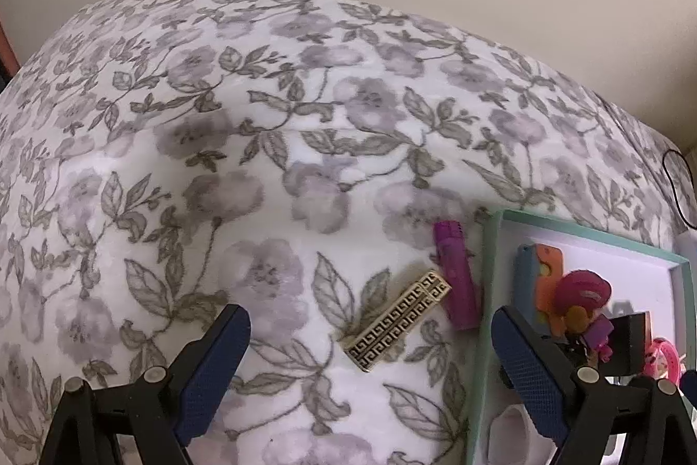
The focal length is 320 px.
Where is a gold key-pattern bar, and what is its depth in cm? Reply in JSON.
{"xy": [397, 320], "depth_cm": 19.3}
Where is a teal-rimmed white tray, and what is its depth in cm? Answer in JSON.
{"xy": [490, 296], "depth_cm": 19.4}
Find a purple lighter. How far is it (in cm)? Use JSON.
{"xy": [456, 275], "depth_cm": 21.7}
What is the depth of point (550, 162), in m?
0.285
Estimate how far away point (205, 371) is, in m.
0.075
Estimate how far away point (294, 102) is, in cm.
26.7
